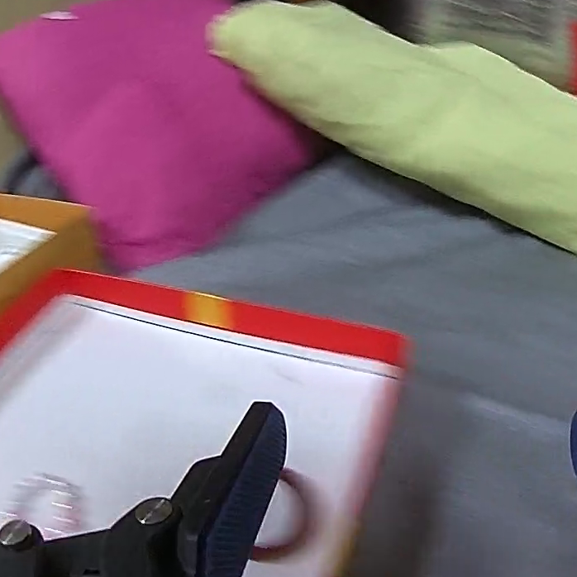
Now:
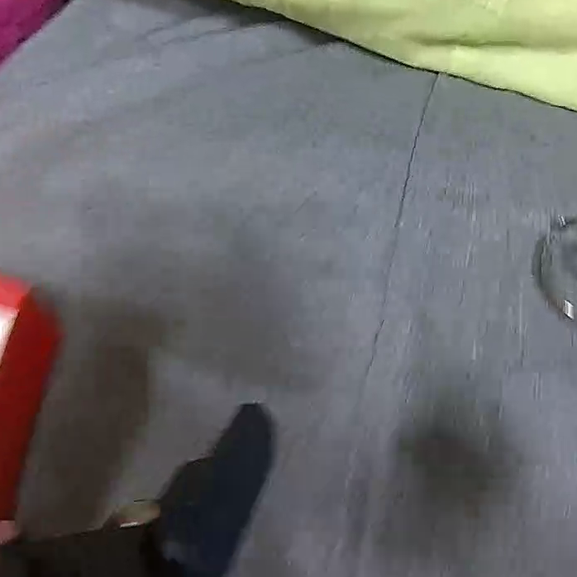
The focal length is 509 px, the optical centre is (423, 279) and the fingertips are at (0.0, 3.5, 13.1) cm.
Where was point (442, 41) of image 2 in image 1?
out of view
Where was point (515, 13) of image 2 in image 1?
out of view
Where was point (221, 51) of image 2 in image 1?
[446, 233]
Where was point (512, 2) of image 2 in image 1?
out of view
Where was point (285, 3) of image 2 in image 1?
[495, 203]
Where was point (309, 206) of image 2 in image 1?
[546, 329]
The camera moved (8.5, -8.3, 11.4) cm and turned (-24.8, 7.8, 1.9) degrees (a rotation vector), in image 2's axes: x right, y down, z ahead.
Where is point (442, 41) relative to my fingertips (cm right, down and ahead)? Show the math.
In image 1: out of view, so can't triangulate
Depth by eye: about 28.0 cm
Right of the camera: about 1.1 cm
Down from the camera: about -14.2 cm
Offset = (right, down, depth) - fingertips = (1.1, -14.2, 28.0) - (0.0, 3.5, 13.1) = (1.1, -17.7, 14.9) cm
If I closed now, would that point be between the fingertips? no
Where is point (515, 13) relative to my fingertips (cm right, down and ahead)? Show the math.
In image 1: out of view, so can't triangulate
Depth by eye: about 26.1 cm
Right of the camera: about 5.3 cm
Down from the camera: about -15.3 cm
Offset = (right, down, depth) - fingertips = (5.3, -15.3, 26.1) - (0.0, 3.5, 13.1) = (5.3, -18.8, 13.0) cm
If I closed now, would that point be between the fingertips? no
